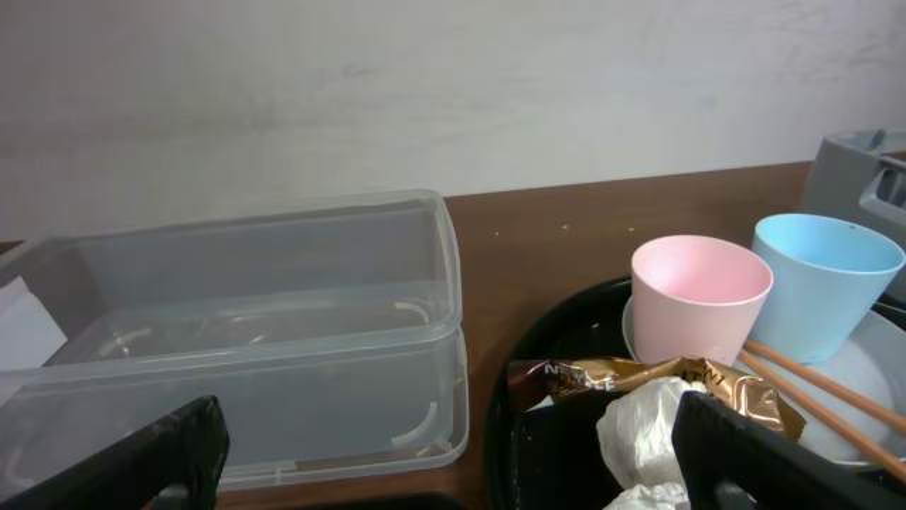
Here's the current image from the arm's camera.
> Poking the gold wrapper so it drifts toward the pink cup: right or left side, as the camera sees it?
Left.
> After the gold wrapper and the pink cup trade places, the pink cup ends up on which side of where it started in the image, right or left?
Left.
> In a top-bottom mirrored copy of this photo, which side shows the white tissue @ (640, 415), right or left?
Right.
